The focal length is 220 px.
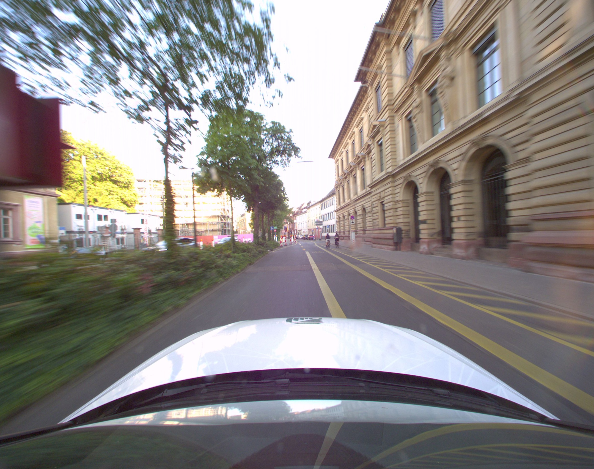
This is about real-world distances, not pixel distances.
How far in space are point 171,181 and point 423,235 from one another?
42.8ft

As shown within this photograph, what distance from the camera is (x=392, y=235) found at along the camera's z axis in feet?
54.1

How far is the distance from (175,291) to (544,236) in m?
10.1

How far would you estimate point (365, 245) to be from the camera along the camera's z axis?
23.6m

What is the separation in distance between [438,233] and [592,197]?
7286 millimetres

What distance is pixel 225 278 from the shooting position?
7467 mm

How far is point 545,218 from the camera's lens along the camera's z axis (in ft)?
21.4

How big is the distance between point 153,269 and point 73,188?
2581mm

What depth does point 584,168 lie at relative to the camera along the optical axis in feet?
18.4

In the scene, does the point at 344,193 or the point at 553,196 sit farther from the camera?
the point at 344,193

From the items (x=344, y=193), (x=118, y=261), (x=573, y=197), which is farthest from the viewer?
(x=344, y=193)

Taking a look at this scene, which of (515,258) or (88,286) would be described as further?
(515,258)

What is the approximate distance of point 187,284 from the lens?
18.1 feet

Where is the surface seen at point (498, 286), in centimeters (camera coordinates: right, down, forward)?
(524, 140, 590)

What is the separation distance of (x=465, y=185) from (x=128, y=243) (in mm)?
39146

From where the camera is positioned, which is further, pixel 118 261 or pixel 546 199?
pixel 546 199

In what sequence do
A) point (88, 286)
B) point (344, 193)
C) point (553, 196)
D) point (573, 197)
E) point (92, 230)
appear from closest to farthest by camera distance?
point (88, 286) → point (573, 197) → point (553, 196) → point (92, 230) → point (344, 193)

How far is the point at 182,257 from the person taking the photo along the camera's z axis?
6354mm

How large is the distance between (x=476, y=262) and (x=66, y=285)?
39.9 ft

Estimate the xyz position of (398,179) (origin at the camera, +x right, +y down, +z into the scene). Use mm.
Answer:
(7018, -3851, 16094)

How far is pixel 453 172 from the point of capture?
34.3ft

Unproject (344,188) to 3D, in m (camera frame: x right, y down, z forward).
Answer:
(6.87, -7.02, 35.50)

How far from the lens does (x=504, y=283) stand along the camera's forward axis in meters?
6.11
